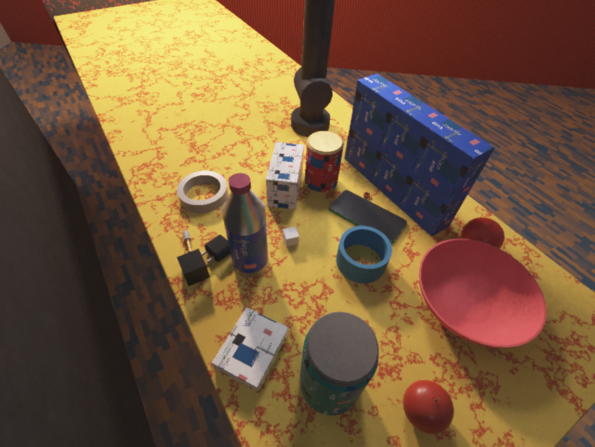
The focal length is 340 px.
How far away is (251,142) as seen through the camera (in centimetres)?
84.0

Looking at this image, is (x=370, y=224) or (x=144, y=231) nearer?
(x=370, y=224)

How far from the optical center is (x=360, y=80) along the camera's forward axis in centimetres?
65.9

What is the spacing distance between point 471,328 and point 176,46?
1.23m

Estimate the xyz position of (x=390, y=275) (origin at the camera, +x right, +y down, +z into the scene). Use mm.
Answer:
(167, 92, 606)

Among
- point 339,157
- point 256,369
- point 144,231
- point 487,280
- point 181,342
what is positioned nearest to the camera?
point 256,369

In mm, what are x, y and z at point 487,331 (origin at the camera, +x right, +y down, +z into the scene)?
(301, 170, 537)

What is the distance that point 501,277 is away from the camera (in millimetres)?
583

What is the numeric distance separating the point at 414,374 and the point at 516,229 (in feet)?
5.11

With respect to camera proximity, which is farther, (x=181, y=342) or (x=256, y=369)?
(x=181, y=342)

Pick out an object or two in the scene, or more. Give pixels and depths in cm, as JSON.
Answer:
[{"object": "box", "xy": [284, 175], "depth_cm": 65.5}, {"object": "cube", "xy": [290, 237], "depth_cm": 62.4}]

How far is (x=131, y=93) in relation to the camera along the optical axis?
0.97 m

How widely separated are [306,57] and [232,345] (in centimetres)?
60.1

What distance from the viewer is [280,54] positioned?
3.803 feet

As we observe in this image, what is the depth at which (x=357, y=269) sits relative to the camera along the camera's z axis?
1.855 feet

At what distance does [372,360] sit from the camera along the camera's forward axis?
365 millimetres

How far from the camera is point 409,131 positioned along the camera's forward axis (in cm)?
60.2

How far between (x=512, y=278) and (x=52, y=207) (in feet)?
4.46
